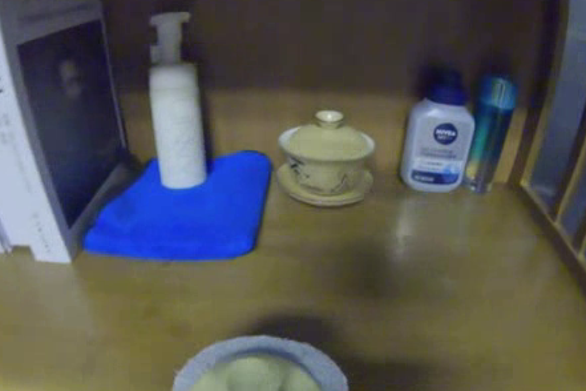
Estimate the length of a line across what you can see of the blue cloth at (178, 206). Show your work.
Real span ≈ 12.9 cm
Edges: (105, 206), (263, 206)
Apparent span = 263 - 105 = 158 px
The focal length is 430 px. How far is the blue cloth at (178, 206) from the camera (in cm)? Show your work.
Depth = focal length * real span / apparent span = 430 * 12.9 / 158 = 35.1 cm
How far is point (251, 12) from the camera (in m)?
0.309
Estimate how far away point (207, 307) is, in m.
0.271
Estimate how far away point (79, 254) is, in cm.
32.1
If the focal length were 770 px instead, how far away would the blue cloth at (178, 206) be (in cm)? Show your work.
Depth = focal length * real span / apparent span = 770 * 12.9 / 158 = 62.9 cm
